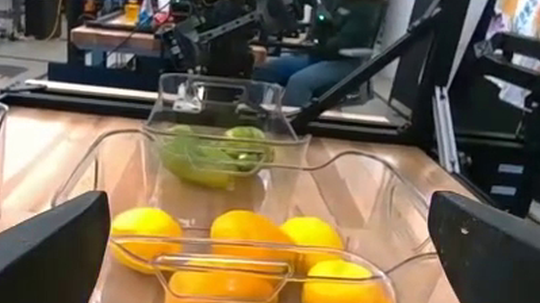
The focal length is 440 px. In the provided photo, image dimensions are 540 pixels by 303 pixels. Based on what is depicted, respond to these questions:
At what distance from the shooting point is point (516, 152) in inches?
32.02

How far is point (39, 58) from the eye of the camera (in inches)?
173.96

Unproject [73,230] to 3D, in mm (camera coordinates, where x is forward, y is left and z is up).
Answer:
(85, 39, -16)

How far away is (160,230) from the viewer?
0.36 m

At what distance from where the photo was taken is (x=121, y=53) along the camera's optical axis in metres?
1.68

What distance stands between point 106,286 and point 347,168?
40.6 centimetres

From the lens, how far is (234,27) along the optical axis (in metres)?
0.56

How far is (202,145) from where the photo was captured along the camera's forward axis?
0.52 metres

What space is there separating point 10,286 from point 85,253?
0.084 ft

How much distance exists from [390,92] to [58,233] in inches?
189.37

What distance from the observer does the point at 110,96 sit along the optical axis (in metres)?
0.78

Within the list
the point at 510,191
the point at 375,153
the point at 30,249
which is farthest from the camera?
the point at 510,191

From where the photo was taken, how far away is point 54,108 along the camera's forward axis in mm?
717

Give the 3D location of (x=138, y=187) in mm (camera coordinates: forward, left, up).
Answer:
(510, 156, -42)

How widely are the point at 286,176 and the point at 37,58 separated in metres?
4.66

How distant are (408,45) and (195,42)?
1.254 ft

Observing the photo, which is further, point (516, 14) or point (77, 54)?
point (516, 14)

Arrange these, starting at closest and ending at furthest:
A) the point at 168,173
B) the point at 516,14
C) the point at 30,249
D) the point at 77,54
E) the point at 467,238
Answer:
the point at 30,249, the point at 467,238, the point at 168,173, the point at 77,54, the point at 516,14

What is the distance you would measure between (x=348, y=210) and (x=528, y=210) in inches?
19.97

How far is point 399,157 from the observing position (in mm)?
741

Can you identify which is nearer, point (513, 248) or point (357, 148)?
point (513, 248)

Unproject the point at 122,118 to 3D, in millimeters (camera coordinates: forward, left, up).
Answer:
(729, 252, 57)

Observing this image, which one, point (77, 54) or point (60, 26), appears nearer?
point (77, 54)
